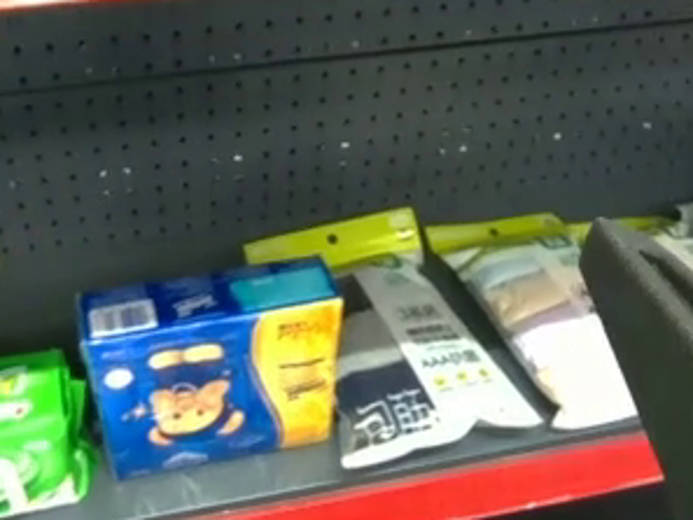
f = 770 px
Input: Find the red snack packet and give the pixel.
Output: I can't find the red snack packet in this picture.
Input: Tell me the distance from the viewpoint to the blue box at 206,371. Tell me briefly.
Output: 47.3 cm, roughly.
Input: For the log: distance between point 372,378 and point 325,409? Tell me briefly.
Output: Around 4.9 cm.
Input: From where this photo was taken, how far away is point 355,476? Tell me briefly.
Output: Maybe 53.9 cm.
